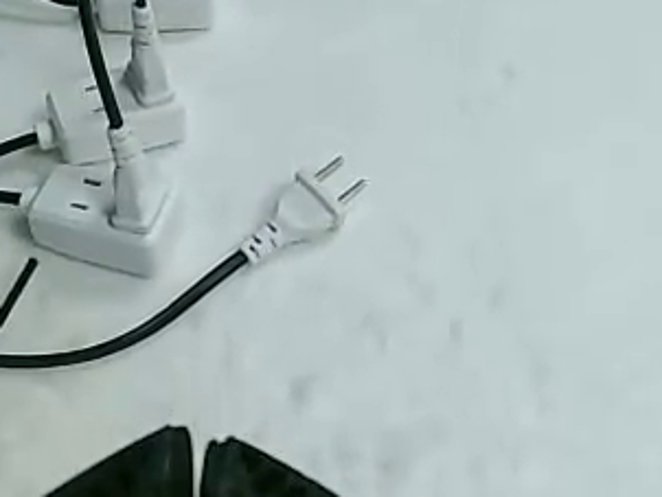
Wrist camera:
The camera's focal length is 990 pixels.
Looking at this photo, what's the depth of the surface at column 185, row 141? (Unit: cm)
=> 36.9
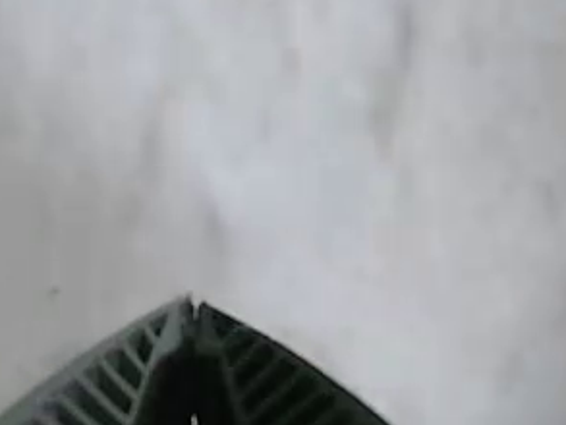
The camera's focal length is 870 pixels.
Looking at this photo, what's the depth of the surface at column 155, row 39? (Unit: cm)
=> 14.8
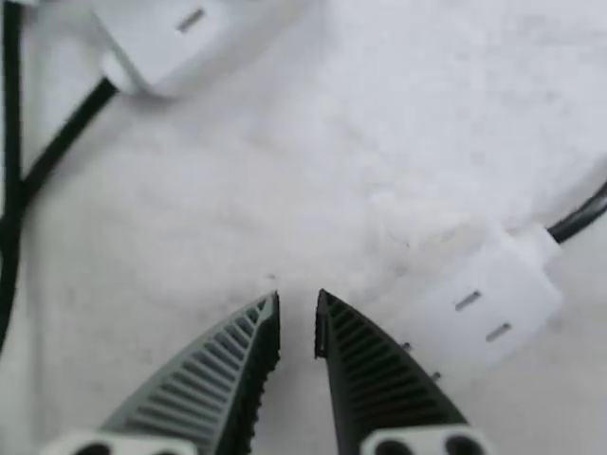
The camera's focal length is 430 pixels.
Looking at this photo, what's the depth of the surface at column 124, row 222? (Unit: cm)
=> 12.4
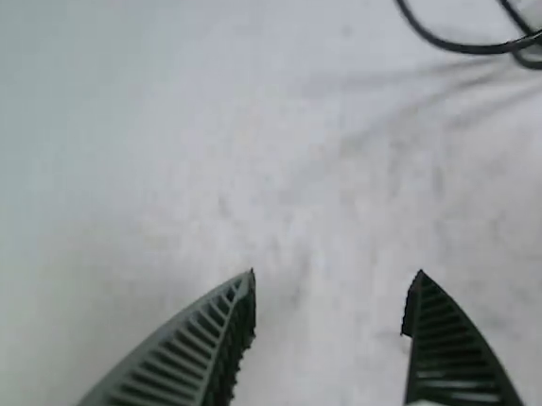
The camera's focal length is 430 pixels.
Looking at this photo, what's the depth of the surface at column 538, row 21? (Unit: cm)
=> 23.2
